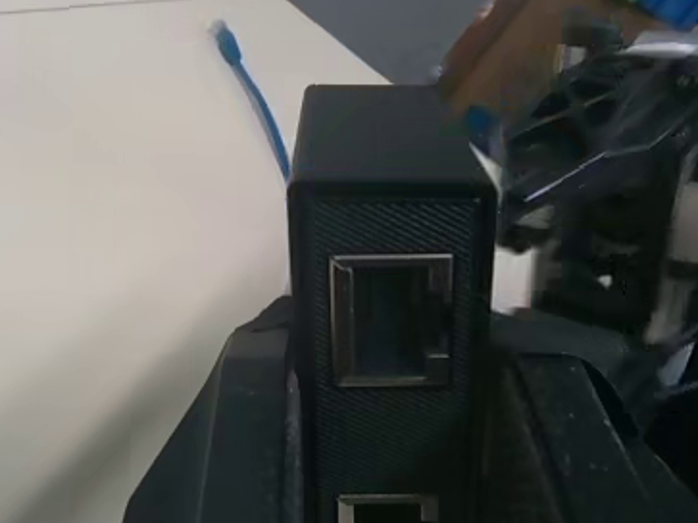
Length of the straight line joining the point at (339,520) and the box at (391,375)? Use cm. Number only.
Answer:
1.8
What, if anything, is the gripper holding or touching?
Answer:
The gripper is holding a black, box-shaped object with metal-rimmed square openings.
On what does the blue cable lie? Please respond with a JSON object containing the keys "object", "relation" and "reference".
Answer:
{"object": "blue cable", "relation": "on", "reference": "white surface"}
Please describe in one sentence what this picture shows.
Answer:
A close-up view from above shows a black, box-shaped object with metal-rimmed square openings between dark gripper fingers, with a white surface, a blue cable and a blurry clutter of items behind it.
